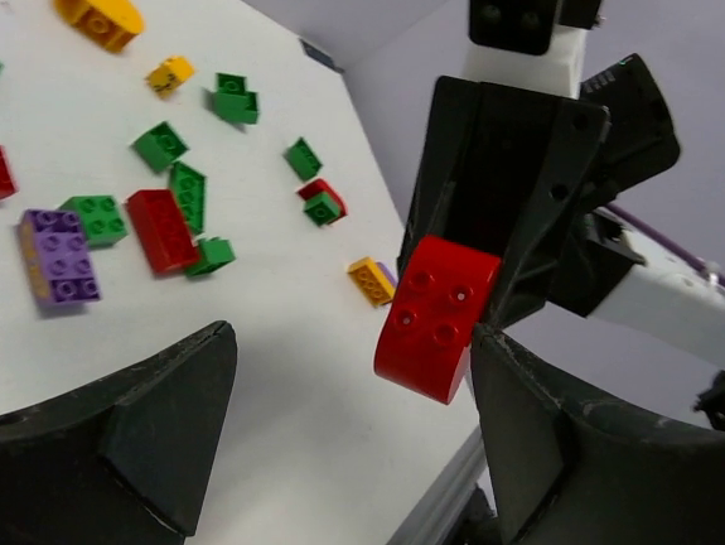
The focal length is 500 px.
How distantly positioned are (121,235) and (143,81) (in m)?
0.187

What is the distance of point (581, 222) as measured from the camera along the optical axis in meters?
0.331

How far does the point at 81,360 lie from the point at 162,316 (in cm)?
7.3

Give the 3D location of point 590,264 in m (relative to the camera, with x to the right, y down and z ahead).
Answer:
(0.151, -0.005, 0.323)

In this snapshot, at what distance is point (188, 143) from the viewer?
1.586 ft

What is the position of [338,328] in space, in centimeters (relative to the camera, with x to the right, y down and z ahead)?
(-2.8, 6.5, 57.6)

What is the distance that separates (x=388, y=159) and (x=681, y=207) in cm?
48.8

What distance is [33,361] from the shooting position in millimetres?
293

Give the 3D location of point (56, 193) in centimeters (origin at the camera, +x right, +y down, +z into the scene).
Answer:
(-21.4, -5.5, 34.6)

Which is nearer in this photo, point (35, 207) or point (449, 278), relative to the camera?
point (449, 278)

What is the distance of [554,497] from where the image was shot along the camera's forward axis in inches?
3.12

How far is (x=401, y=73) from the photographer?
36.14 inches

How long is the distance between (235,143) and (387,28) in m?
0.483

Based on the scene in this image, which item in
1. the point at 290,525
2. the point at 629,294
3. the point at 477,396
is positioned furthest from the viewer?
the point at 290,525

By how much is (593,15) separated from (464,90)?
0.210ft

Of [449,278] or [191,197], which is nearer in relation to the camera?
[449,278]

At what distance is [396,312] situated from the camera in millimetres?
190

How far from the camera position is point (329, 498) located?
1.491 feet

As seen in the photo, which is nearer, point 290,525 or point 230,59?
point 290,525

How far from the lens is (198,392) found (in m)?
0.117

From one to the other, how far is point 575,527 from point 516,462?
29 millimetres

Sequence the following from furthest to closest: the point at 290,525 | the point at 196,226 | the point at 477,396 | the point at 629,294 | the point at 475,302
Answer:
the point at 196,226 → the point at 290,525 → the point at 629,294 → the point at 475,302 → the point at 477,396

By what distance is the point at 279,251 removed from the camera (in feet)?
1.773
